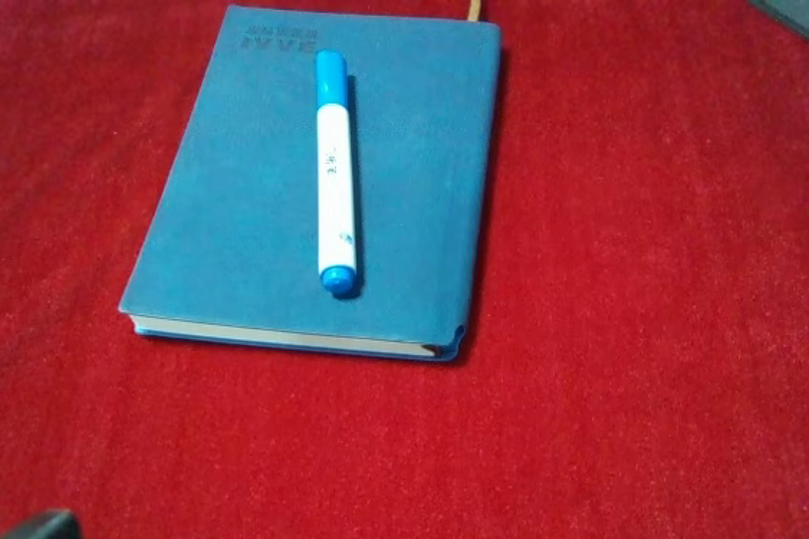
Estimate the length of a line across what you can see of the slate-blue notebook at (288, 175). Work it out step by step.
Physical size: about 15.1 cm
Opposite edges: (173, 165), (482, 194)
Size in the image = sqrt((482 - 173)^2 + (194 - 165)^2) = 310 px
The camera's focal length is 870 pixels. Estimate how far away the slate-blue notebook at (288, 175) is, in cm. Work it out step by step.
Distance = focal length * physical size / size in the image = 870 * 15.1 / 310 = 42.4 cm
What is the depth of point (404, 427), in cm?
36.6
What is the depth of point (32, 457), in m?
0.365
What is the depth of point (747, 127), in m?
0.450
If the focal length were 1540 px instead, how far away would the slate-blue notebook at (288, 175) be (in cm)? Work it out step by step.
Distance = focal length * physical size / size in the image = 1540 * 15.1 / 310 = 75.0 cm
